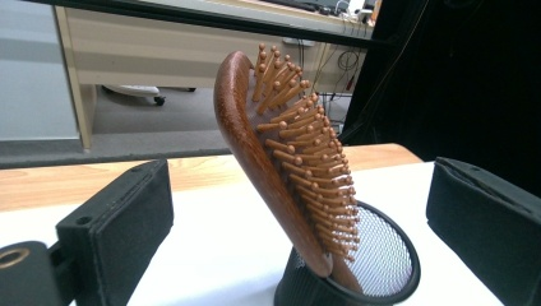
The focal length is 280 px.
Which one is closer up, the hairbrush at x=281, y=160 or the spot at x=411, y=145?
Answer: the hairbrush at x=281, y=160
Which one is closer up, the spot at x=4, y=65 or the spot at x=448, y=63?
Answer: the spot at x=4, y=65
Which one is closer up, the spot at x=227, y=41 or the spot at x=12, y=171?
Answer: the spot at x=12, y=171
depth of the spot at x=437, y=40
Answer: 1.27m
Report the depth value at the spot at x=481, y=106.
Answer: 1.19m
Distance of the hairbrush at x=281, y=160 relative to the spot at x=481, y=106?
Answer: 1.42m
